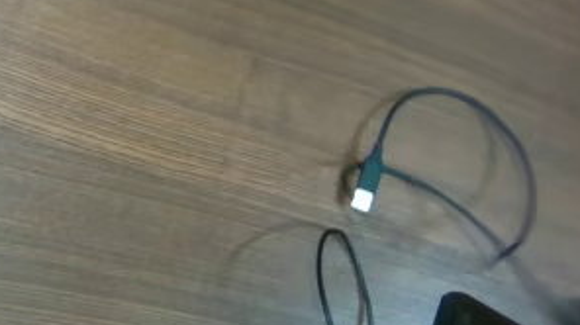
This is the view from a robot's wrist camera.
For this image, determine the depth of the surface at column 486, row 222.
0.546 meters.
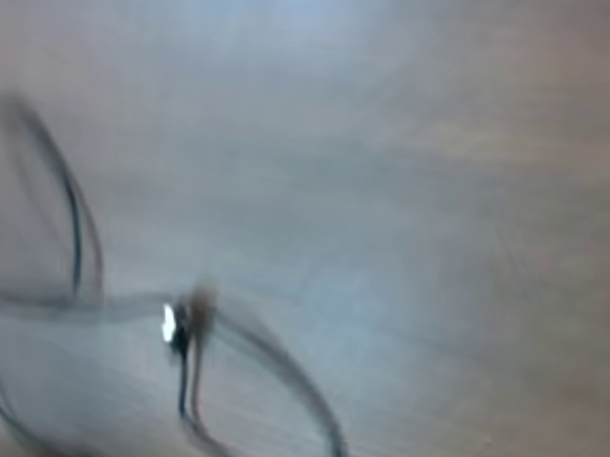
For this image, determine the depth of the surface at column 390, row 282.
0.278 meters.
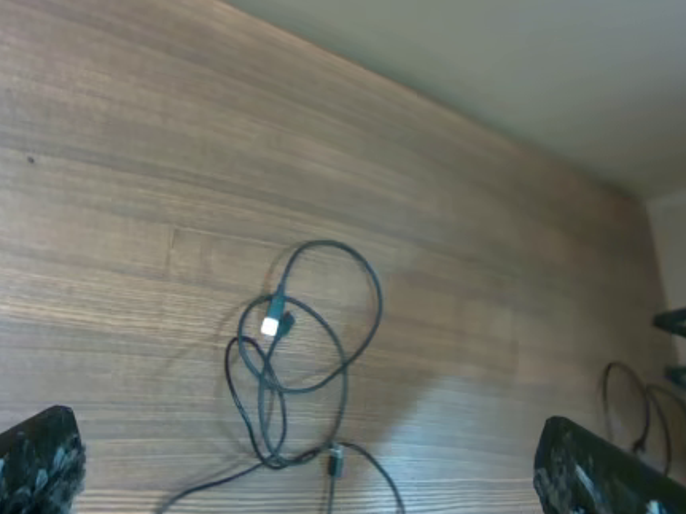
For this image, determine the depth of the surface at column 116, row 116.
0.463 meters.
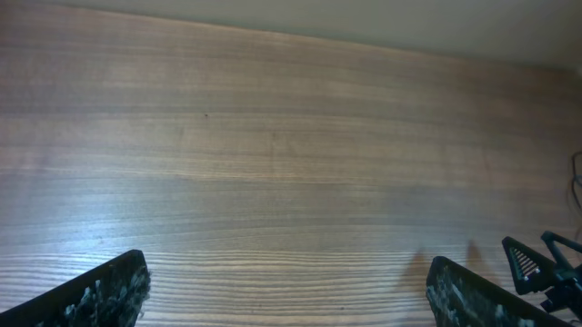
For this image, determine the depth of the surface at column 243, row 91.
0.600 meters.
